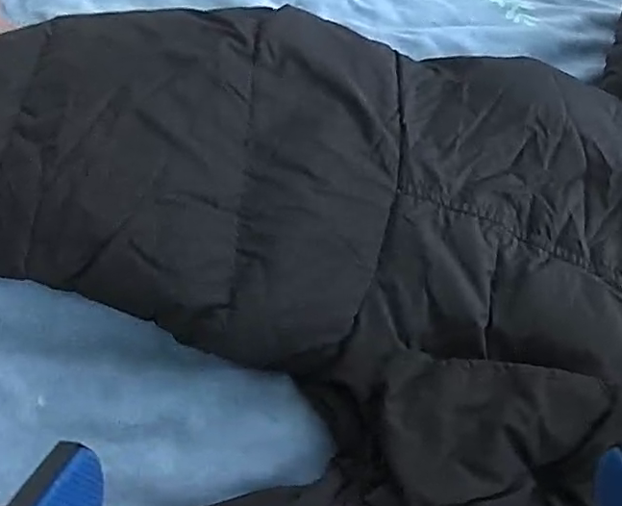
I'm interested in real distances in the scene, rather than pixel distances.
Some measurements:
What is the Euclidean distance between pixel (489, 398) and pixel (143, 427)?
I get 17 centimeters.
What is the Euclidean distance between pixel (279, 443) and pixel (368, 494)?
I get 5 centimeters.
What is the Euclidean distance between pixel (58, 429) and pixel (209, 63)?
I get 21 centimeters.
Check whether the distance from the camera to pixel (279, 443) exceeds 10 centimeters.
yes
